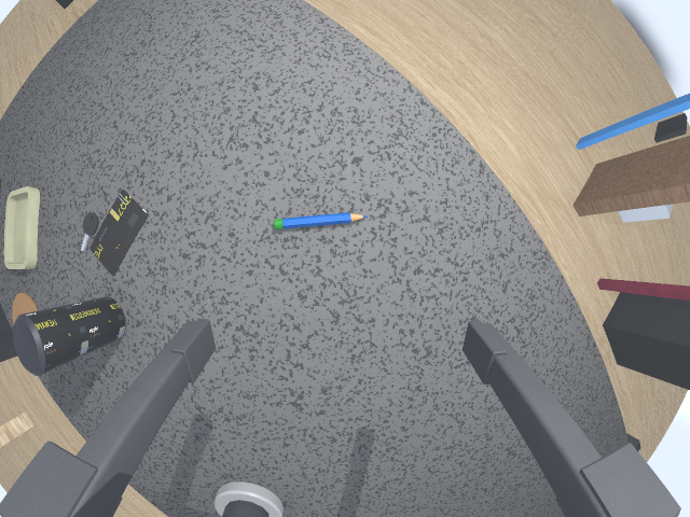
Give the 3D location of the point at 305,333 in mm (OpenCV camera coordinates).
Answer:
(-39, 74, 277)

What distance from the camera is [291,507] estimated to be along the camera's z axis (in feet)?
0.909

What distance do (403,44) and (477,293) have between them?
127.9 cm

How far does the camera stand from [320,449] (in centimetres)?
28.0

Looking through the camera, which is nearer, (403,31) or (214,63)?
(214,63)

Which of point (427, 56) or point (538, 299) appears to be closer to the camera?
point (538, 299)

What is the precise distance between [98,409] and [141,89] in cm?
42.2

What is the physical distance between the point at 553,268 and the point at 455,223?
0.518 feet

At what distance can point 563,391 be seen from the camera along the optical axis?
1.018 ft

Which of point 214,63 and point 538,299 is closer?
point 214,63

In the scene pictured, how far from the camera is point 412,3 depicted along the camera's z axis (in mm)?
1060

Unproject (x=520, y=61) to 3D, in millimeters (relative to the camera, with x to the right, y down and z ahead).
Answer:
(953, -1070, 1117)

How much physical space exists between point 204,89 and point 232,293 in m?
0.230

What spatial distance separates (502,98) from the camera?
1.104 m

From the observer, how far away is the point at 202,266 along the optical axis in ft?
0.874

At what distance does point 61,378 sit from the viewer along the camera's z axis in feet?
0.806

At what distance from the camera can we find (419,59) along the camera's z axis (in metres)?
1.065
